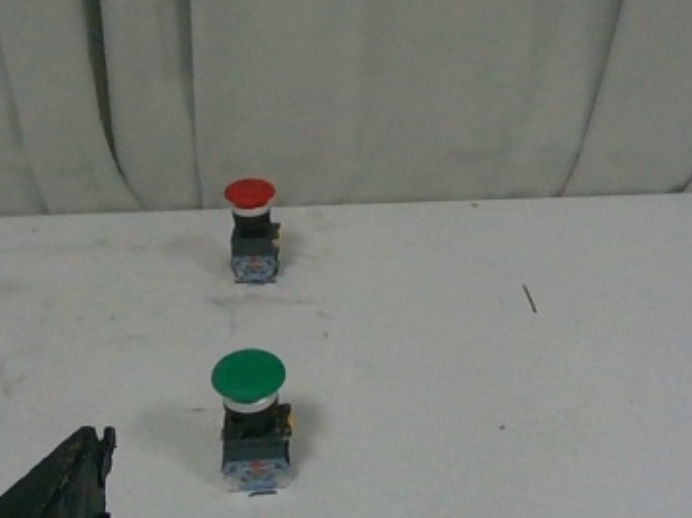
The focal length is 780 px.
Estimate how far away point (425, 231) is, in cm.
67.5
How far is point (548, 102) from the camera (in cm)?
66.1
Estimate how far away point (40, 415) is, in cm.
48.6
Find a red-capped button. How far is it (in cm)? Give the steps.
Pixel: (249, 192)
Edges: (225, 193), (274, 193)
Span in pixels = 274 - 225 = 49 px
Actual span ≈ 3.7 cm
Distance = focal length · actual span / span in pixels = 780 · 3.7 / 49 = 58.9 cm
